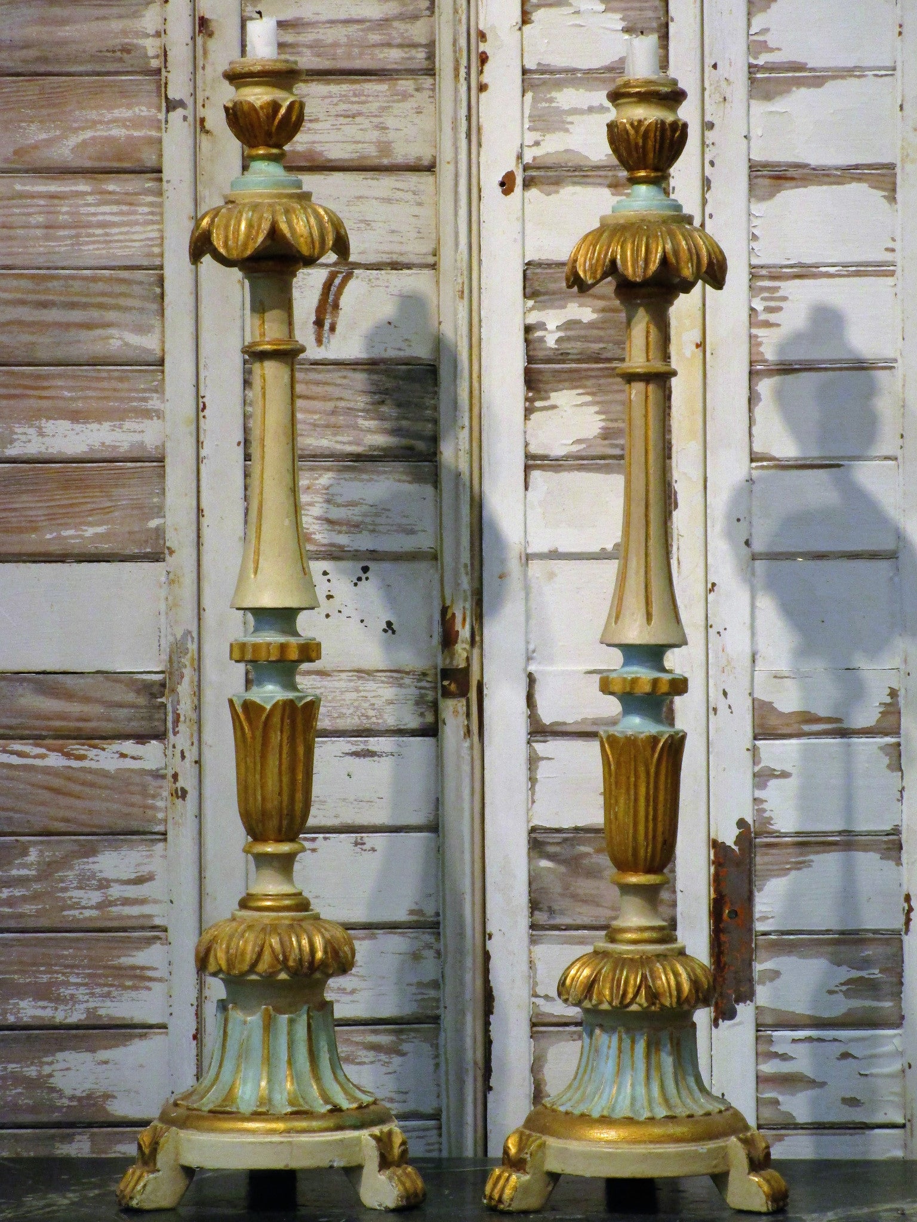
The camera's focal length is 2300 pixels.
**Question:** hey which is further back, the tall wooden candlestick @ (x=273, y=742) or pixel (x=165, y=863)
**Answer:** pixel (x=165, y=863)

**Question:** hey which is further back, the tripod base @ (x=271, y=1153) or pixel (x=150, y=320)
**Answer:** pixel (x=150, y=320)

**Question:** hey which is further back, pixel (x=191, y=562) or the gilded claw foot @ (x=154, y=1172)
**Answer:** pixel (x=191, y=562)

